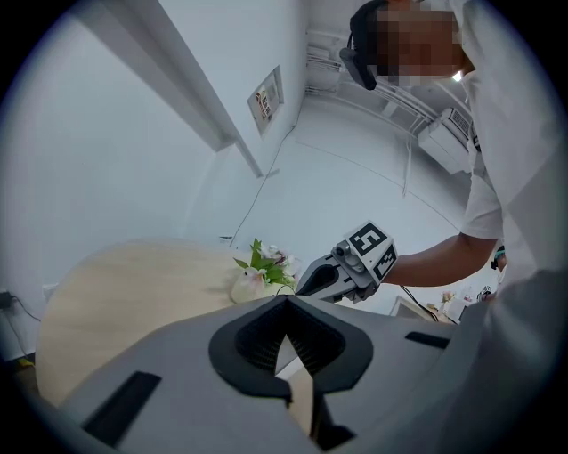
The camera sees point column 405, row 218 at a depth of 57 in.
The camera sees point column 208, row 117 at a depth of 26 in.
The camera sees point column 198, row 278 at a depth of 14 in.
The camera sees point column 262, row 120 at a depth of 41 in.
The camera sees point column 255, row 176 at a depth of 57 in.
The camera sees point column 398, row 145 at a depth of 58 in.
